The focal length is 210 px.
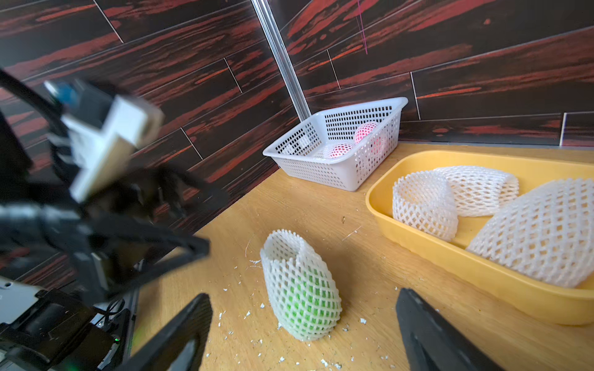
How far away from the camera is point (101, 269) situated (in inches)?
6.04

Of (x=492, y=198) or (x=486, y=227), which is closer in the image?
(x=486, y=227)

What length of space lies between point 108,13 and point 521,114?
0.94 meters

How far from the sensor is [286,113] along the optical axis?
33.32 inches

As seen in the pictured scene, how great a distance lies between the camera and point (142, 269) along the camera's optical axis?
0.17m

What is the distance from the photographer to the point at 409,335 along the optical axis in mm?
88

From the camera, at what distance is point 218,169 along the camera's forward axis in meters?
0.74

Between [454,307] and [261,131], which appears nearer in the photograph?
[454,307]

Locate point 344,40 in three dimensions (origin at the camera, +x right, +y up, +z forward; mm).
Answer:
(113, 350, 540)

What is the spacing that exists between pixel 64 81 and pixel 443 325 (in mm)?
813

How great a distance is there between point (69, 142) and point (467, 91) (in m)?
0.57

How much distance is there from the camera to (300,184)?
1.987 ft

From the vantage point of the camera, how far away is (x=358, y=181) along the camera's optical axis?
45.1 cm

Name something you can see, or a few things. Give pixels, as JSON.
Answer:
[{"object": "white foam net", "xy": [302, 289]}]

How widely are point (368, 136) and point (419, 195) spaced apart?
0.573 feet

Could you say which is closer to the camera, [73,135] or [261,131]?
[73,135]

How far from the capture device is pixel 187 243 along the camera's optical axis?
17.1cm

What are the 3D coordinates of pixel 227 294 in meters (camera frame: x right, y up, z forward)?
(-0.137, -0.194, 0.388)
